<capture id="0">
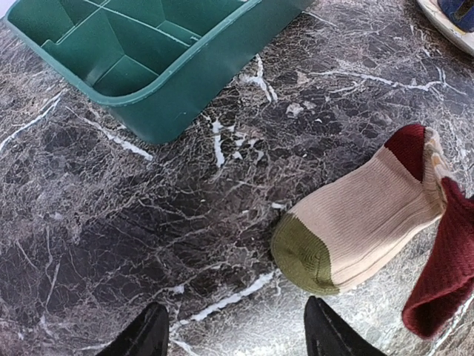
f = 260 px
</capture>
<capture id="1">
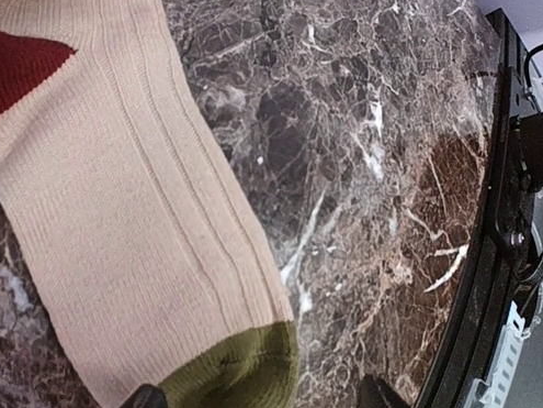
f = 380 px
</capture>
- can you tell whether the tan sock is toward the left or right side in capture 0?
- Right
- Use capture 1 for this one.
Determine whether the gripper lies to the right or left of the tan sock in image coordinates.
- Right
